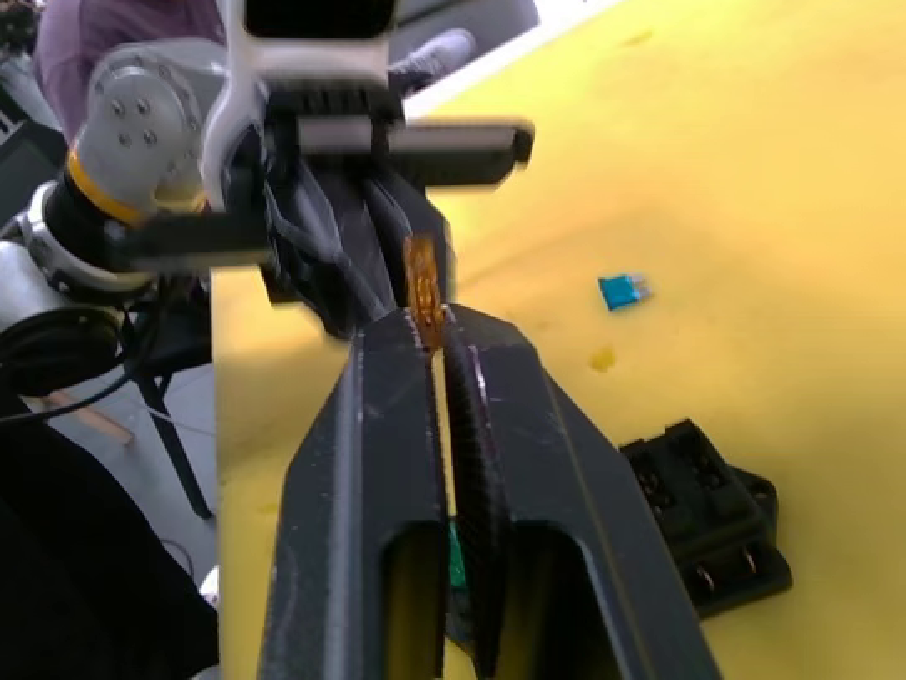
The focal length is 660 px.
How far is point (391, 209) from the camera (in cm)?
13.5
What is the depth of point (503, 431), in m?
0.066
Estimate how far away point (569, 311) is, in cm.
29.7
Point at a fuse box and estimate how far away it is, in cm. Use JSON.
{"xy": [706, 520], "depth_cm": 17.8}
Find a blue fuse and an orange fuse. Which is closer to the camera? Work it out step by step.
Blue fuse: pixel (620, 291), depth ≈ 28.8 cm
Orange fuse: pixel (425, 291), depth ≈ 9.9 cm
Comparison: 9.9 < 28.8
Closer: orange fuse
